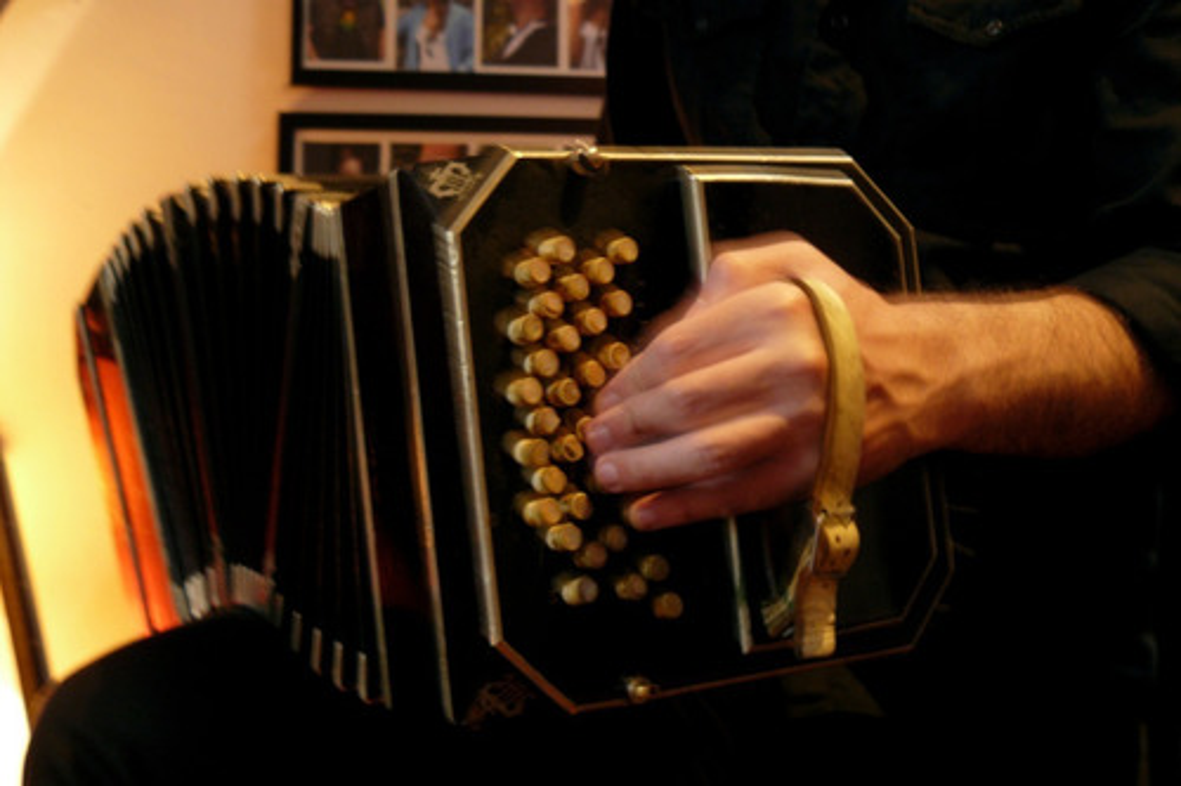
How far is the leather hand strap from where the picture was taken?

56.9 cm

